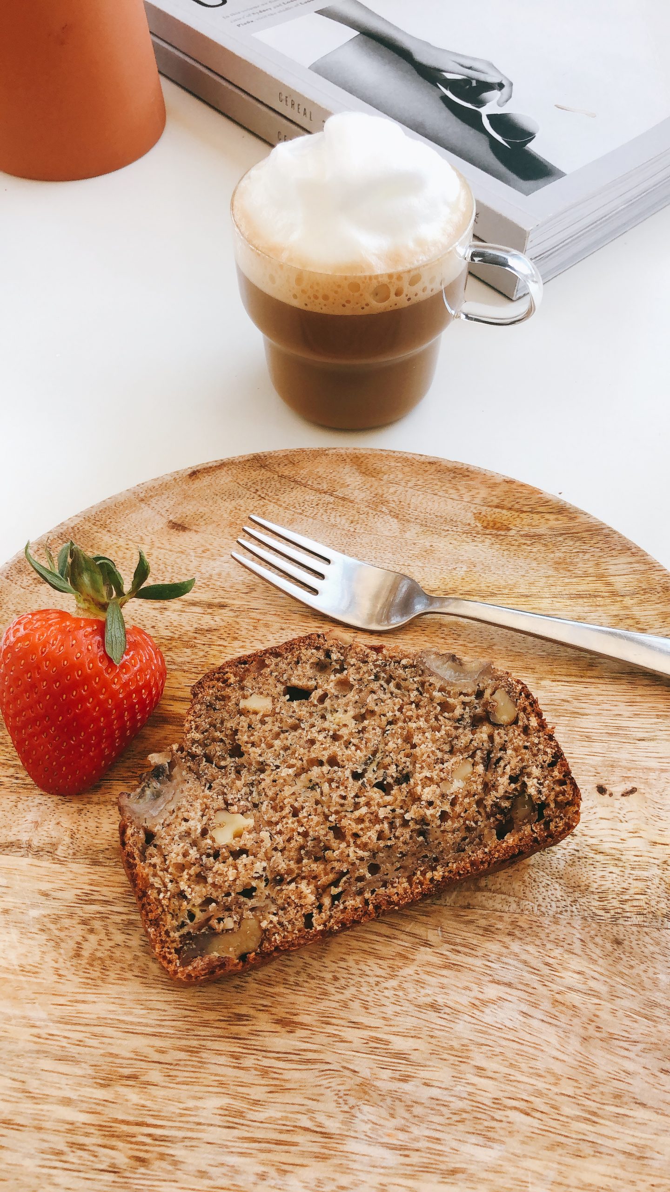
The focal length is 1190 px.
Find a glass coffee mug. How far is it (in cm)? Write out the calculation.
Pixel: (367, 326)
Endpoints: (265, 347), (541, 290)
Size in the image = √((541 − 265)² + (347 − 290)²) = 282 px
True size ≈ 8.5 cm
Depth = focal length × true size / size in the image = 1190 × 8.5 / 282 = 35.9 cm
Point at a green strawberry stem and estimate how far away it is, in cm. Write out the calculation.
Pixel: (103, 588)
Endpoints: (25, 556), (185, 595)
Size in the image = √((185 − 25)² + (595 − 556)²) = 165 px
True size ≈ 4.2 cm
Depth = focal length × true size / size in the image = 1190 × 4.2 / 165 = 30.3 cm
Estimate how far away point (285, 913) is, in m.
0.291
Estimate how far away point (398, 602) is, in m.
0.345
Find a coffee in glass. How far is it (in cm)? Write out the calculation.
Pixel: (353, 266)
Endpoints: (348, 428), (355, 113)
Size in the image = √((355 − 348)² + (428 − 113)²) = 315 px
True size ≈ 9.1 cm
Depth = focal length × true size / size in the image = 1190 × 9.1 / 315 = 34.4 cm
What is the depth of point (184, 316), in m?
0.447
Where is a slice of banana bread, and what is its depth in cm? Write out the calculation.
Pixel: (334, 797)
Endpoints: (126, 869), (545, 722)
Size in the image = √((545 − 126)² + (869 − 722)²) = 444 px
True size ≈ 11.4 cm
Depth = focal length × true size / size in the image = 1190 × 11.4 / 444 = 30.6 cm
